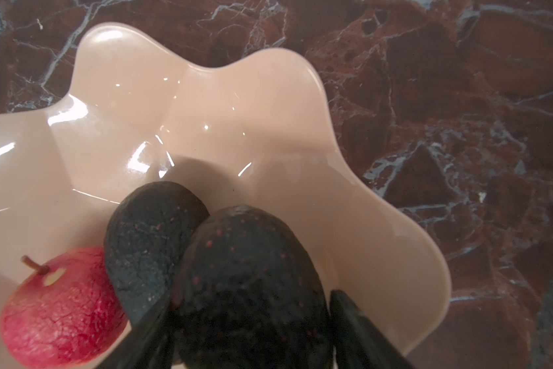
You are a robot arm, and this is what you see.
[request] Is it an upward or downward move in the gripper's image to point at the dark pebbly avocado located at 157,217?
Options: up | down
[reply] up
